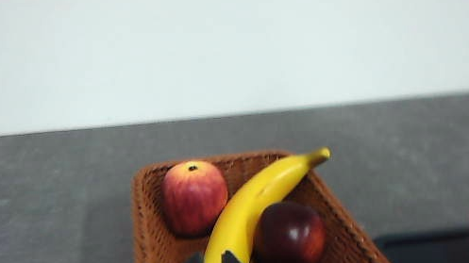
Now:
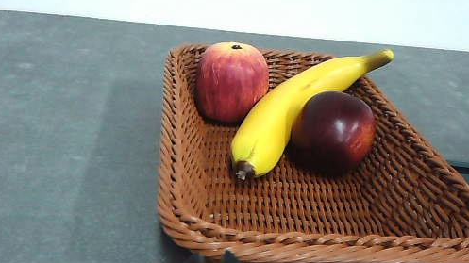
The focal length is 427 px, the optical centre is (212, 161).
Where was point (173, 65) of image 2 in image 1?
[138, 195]
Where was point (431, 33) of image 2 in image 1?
[371, 89]
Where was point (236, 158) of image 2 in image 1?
out of view
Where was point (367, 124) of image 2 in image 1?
[317, 230]
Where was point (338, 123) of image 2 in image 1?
[291, 234]
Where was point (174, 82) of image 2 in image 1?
[140, 218]
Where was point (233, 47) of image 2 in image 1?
[190, 169]
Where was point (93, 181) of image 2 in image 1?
out of view
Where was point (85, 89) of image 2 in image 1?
[61, 218]
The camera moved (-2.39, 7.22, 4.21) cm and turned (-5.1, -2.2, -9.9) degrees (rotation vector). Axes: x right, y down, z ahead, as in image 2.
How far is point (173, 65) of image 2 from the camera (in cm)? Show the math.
In image 1: (138, 195)
Lens distortion: small
Corrected for the turn = (138, 195) rotated by (5.1, 2.2, 9.9) degrees = (153, 145)
Disparity in y = 145 - 65 = 80 px
Pixels from centre = 145 - 161 = -16 px
Depth = (focal length * move down - pixels from centre * move ahead) / disparity = (427 * 7.22 - (-16) * 4.21) / 80 = (3082.94 - (-67.36)) / 80 = 3150.3 / 80 = 39.4 cm
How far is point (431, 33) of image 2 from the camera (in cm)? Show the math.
In image 1: (371, 89)
Lens distortion: small
Corrected for the turn = (371, 89) rotated by (5.1, 2.2, 9.9) degrees = (406, 79)
Disparity in y = 79 - 33 = 46 px
Pixels from centre = 79 - 161 = -82 px
Depth = (focal length * move down - pixels from centre * move ahead) / disparity = (427 * 7.22 - (-82) * 4.21) / 46 = (3082.94 - (-345.22)) / 46 = 3428.16 / 46 = 74.5 cm
